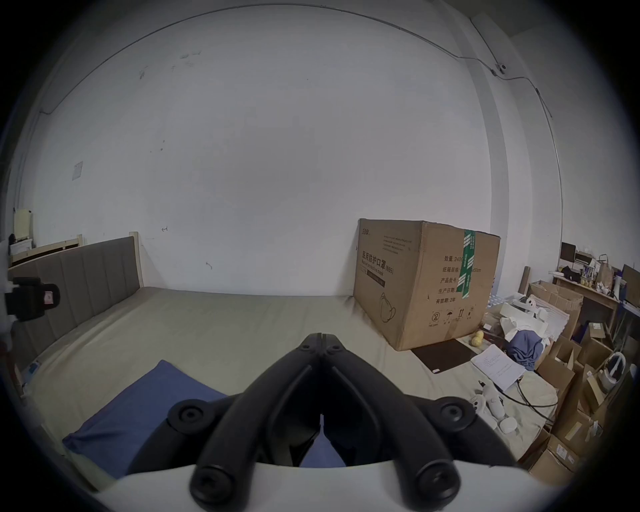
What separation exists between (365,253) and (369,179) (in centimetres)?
46.7

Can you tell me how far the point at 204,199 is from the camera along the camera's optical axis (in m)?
0.97

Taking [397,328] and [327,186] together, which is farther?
[327,186]

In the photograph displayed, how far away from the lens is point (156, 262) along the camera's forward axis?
0.97 meters

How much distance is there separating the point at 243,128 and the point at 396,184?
1.03m

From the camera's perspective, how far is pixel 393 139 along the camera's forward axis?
1.06 meters

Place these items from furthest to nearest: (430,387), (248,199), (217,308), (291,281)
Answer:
(291,281) → (248,199) → (217,308) → (430,387)

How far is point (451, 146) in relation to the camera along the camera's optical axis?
1126 millimetres

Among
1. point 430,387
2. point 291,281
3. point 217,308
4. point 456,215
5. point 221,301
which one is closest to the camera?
point 430,387

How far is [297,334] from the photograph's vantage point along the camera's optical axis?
0.73 m

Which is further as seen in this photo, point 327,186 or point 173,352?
point 327,186

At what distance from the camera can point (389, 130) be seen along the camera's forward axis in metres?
1.05

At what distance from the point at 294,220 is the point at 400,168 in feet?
2.57

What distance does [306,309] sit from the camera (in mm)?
964

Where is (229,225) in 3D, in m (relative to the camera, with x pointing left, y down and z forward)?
(0.527, -0.180, 1.026)

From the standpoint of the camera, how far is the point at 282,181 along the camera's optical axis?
102.9 cm

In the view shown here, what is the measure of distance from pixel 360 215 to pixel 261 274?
706mm

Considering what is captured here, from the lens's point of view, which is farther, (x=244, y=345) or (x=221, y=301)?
(x=221, y=301)

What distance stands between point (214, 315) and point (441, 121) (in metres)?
2.05

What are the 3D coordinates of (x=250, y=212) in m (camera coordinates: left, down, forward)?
(0.400, -0.252, 1.033)

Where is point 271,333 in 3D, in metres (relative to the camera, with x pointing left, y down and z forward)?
(0.197, 0.313, 0.715)

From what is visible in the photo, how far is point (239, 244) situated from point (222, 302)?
34.8cm

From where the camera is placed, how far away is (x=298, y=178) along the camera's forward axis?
103.9 cm
